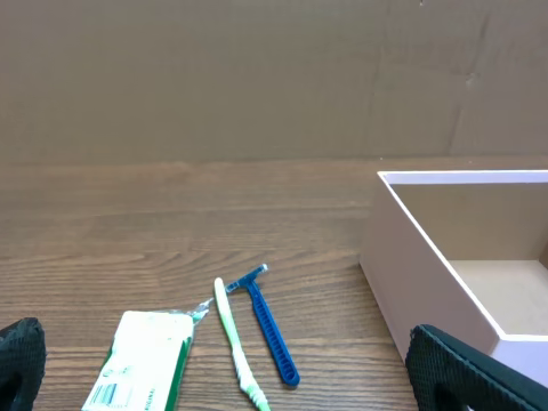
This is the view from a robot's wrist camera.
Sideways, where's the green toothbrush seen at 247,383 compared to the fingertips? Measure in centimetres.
Right by 1.3 centimetres.
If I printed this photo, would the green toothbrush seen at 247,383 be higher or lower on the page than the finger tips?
Lower.
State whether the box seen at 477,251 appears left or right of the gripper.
Right.
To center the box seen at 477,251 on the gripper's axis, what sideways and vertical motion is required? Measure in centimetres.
Right by 25.3 centimetres / down by 13.4 centimetres.
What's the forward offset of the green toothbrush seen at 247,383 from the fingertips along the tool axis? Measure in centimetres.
Around 10.6 centimetres.
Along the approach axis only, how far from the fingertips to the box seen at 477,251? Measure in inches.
Around 9.7 inches.
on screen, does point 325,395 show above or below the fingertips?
Below.
